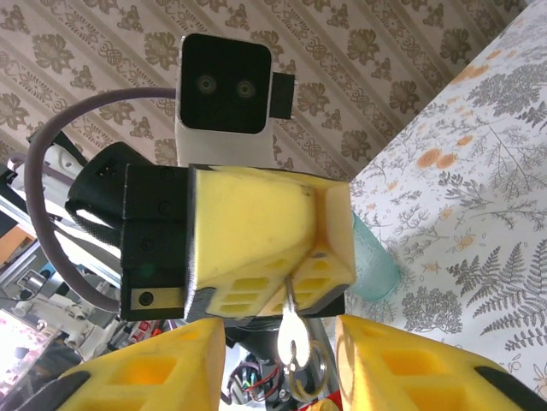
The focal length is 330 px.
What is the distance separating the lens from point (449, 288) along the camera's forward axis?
331 millimetres

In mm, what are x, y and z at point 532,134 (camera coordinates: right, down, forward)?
(299, -82, 383)

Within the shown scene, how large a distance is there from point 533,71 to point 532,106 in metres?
0.084

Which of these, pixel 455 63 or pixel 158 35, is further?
pixel 455 63

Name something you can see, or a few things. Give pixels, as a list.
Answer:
- thin silvery metal stem (294,330)

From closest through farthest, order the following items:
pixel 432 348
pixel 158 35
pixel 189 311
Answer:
pixel 432 348
pixel 189 311
pixel 158 35

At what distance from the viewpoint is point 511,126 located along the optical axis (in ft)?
1.375

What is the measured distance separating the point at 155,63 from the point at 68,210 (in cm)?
51.4

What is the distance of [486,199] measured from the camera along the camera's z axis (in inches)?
14.58

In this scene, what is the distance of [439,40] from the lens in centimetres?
67.7

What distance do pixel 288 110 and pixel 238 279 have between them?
110 mm

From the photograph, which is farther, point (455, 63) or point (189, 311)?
point (455, 63)

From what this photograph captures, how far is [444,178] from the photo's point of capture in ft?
1.479

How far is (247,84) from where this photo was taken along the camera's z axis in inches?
6.24

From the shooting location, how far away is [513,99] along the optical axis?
0.451 meters

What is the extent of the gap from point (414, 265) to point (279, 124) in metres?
0.416

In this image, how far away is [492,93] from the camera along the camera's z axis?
49.5 cm

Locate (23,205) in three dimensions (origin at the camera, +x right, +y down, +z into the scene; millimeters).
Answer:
(-264, 0, 345)
